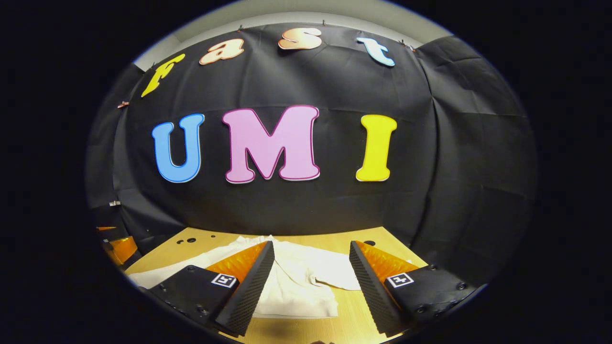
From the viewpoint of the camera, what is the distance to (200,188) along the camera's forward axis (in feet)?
1.89

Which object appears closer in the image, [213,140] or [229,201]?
[213,140]

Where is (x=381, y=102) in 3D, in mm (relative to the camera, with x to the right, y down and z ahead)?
(346, -386, 574)

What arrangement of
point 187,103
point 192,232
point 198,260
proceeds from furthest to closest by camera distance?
point 192,232
point 187,103
point 198,260

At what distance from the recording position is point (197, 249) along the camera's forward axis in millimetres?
482

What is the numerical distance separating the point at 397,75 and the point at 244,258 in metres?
0.98

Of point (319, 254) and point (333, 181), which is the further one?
point (333, 181)

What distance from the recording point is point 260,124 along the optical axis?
0.54 metres

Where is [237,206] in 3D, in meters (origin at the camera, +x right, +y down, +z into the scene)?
(-0.309, 0.154, 0.626)

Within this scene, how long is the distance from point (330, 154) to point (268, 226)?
0.47m

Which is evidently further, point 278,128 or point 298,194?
point 298,194

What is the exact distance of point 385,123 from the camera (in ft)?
1.96

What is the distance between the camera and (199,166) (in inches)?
21.29

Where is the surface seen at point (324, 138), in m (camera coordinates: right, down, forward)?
(0.070, -0.168, 0.585)

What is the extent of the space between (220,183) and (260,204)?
20.5cm

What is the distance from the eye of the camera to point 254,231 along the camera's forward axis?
0.67 m

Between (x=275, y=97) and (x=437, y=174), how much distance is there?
89.8 cm

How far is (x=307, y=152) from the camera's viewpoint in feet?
1.93

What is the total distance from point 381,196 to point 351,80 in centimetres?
63.5

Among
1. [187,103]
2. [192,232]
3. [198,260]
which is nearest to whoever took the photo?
[198,260]

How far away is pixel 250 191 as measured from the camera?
0.61 m

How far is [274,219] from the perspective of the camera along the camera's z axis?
663 millimetres

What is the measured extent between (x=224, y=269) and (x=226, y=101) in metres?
0.65
